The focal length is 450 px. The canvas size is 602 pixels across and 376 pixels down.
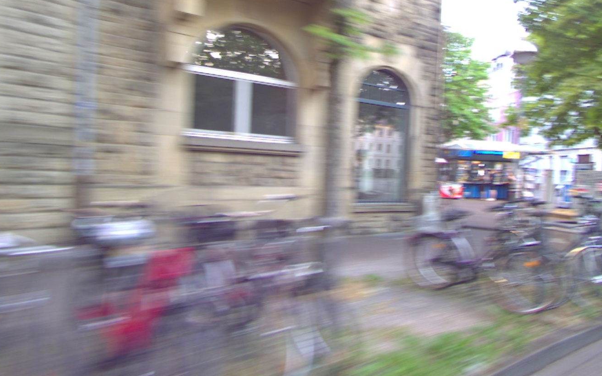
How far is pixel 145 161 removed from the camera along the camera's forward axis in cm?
700

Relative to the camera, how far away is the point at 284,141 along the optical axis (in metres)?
8.20

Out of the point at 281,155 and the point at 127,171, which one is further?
the point at 281,155

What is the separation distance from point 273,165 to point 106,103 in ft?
9.68

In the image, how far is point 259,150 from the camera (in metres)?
7.98

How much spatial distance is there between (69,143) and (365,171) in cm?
1122

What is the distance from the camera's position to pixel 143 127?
6.93 metres

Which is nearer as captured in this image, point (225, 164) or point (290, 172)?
point (225, 164)

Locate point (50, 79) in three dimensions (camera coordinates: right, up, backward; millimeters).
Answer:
(-3386, 1410, -6108)

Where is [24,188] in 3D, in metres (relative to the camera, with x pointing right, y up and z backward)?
(-3.61, -0.01, -5.92)

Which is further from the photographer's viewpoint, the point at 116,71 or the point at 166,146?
the point at 166,146

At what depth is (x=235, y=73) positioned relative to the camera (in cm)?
802

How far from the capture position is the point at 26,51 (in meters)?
5.86

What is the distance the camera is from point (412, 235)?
5.57 meters

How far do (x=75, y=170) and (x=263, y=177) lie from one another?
303 centimetres

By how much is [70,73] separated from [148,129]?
4.26ft

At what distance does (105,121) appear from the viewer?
6.67 meters

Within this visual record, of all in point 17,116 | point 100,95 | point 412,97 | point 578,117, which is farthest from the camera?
point 578,117

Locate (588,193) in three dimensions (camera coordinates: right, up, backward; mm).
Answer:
(3415, -60, -5372)

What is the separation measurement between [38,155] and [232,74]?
3.36 metres

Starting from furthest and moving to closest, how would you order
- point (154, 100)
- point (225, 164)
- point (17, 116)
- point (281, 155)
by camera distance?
point (281, 155) > point (225, 164) > point (154, 100) > point (17, 116)

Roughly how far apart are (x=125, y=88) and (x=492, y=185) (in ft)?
70.6

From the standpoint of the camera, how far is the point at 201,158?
748 centimetres
